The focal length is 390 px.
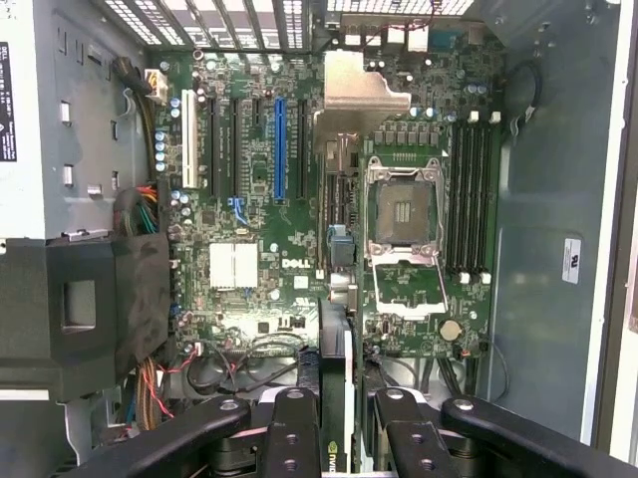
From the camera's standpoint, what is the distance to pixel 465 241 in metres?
0.373

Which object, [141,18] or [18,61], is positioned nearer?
[18,61]

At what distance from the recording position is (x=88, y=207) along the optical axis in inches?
10.51

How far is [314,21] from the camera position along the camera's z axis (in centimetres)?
32.4

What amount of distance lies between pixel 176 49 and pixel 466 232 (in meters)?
0.313

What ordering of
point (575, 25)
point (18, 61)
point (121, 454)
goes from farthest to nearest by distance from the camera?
point (575, 25) > point (18, 61) > point (121, 454)

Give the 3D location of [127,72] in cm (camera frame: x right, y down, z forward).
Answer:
(-14.4, -12.9, 29.3)

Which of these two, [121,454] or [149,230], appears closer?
[121,454]

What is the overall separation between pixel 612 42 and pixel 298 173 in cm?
23.7

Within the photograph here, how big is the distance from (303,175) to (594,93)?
0.224 m

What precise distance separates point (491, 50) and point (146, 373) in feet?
1.350

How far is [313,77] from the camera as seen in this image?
35.7 centimetres

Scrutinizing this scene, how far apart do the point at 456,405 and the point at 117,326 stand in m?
0.235

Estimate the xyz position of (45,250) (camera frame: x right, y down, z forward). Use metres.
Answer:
(-0.156, 0.004, 0.221)

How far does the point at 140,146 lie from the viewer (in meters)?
0.345

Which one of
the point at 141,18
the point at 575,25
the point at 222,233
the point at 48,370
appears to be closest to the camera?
the point at 48,370

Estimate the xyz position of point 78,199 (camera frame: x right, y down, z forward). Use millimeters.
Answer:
(-158, -29, 255)

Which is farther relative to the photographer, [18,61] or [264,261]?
[264,261]

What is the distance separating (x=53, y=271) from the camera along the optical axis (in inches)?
8.87

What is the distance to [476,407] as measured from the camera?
96 mm

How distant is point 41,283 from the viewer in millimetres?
223

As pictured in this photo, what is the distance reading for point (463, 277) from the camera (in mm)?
361

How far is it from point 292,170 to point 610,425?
0.299 m
